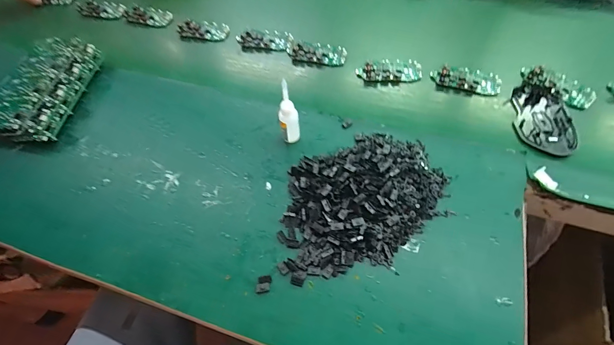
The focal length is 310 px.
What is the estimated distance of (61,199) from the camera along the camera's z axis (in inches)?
16.26

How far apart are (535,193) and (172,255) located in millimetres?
425

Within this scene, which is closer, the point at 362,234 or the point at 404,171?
the point at 362,234

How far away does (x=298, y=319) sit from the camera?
312mm

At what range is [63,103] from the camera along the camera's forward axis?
455 millimetres

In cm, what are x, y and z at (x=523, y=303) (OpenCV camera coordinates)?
(21.2, 12.8, 30.3)

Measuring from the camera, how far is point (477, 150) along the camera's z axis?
0.399 metres

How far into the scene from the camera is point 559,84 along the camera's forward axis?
0.449 meters

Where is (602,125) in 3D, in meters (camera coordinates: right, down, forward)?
(0.401, -0.064, 0.421)

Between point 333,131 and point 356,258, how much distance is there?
17.7 cm

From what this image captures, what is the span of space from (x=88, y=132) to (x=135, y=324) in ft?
0.932

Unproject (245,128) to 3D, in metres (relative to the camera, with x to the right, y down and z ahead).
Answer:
(-0.088, -0.062, 0.441)

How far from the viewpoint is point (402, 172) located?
37.4cm

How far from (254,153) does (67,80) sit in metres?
0.323

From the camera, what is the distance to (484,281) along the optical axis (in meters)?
0.315

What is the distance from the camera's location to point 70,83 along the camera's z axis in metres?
0.473

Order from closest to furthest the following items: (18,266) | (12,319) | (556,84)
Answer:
(556,84) → (18,266) → (12,319)

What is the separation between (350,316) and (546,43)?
832 millimetres

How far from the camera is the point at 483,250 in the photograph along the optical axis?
332 millimetres

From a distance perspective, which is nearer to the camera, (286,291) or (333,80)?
(286,291)

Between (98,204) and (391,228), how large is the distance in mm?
366

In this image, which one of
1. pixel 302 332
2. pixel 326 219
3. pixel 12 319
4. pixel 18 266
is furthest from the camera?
pixel 12 319

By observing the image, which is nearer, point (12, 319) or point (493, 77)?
point (493, 77)
